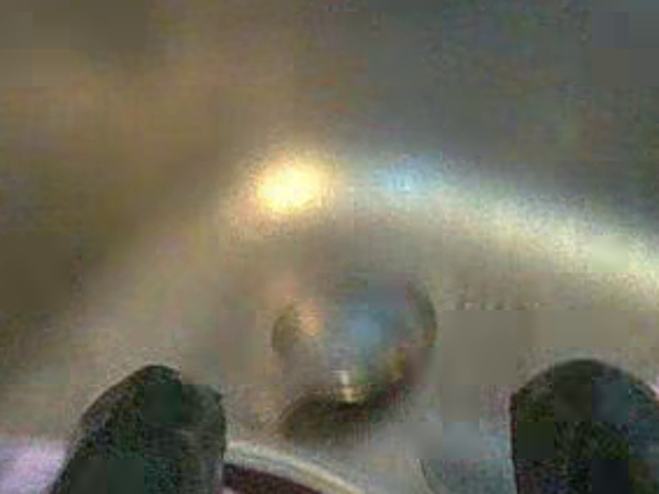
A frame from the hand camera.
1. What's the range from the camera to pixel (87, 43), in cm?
24.1
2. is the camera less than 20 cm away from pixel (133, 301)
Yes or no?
No.
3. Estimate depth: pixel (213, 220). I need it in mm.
290
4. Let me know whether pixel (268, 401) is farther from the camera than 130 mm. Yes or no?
Yes.
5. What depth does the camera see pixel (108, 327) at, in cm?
26.9
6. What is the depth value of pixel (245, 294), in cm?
29.1
